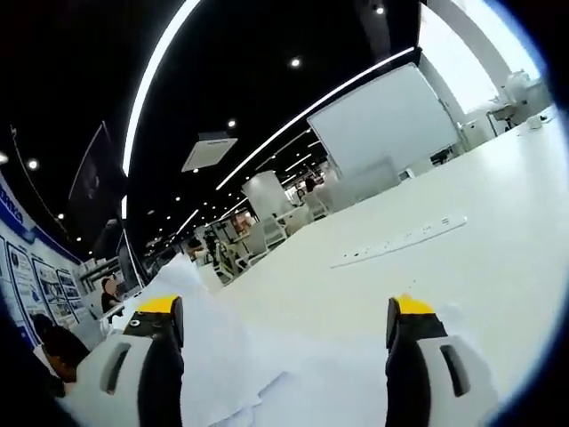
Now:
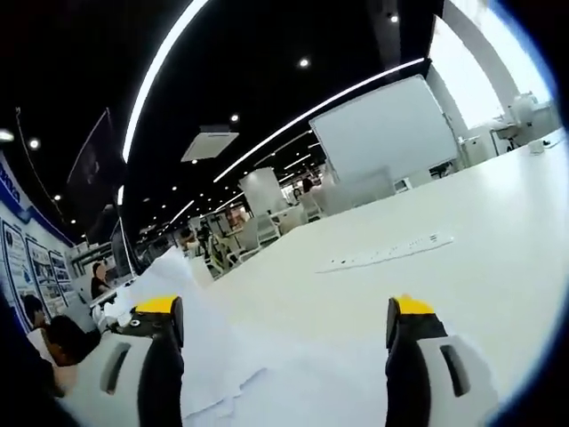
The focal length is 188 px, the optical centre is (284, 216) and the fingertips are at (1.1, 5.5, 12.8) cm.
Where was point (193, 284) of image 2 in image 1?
[201, 290]
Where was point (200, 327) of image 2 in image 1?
[211, 334]
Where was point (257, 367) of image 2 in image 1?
[273, 371]
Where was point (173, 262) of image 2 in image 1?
[181, 270]
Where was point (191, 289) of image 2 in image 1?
[199, 294]
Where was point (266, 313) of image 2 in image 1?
[279, 315]
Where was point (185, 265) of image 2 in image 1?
[193, 272]
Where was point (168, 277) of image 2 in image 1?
[175, 285]
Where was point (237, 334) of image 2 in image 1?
[250, 338]
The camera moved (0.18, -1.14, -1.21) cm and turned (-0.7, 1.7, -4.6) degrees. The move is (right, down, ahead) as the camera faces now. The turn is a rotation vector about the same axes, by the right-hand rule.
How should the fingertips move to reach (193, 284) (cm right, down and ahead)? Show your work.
In image 1: (201, 290)
Lens distortion: too large to triangulate
Estimated depth ≈ 27.2 cm
Right of the camera ≈ -15.3 cm
Down from the camera ≈ 11.4 cm
Offset = (right, down, depth) - fingertips = (-15.3, 11.4, 27.2) - (1.1, 5.5, 12.8) = (-16.4, 5.9, 14.4) cm
Between the fingers? no
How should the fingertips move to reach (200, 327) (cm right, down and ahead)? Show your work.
In image 1: (211, 334)
Lens distortion: too large to triangulate
Estimated depth ≈ 23.7 cm
Right of the camera ≈ -13.4 cm
Down from the camera ≈ 17.7 cm
Offset = (right, down, depth) - fingertips = (-13.4, 17.7, 23.7) - (1.1, 5.5, 12.8) = (-14.5, 12.2, 10.9) cm
Between the fingers? no
